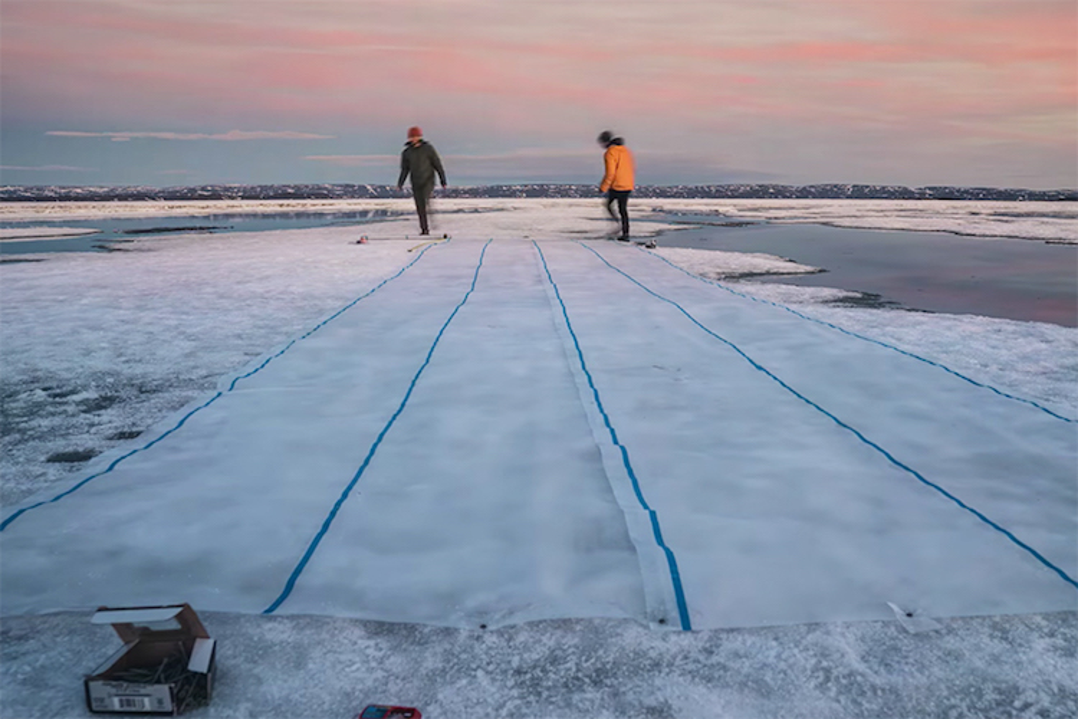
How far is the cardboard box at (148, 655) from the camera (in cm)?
142.6
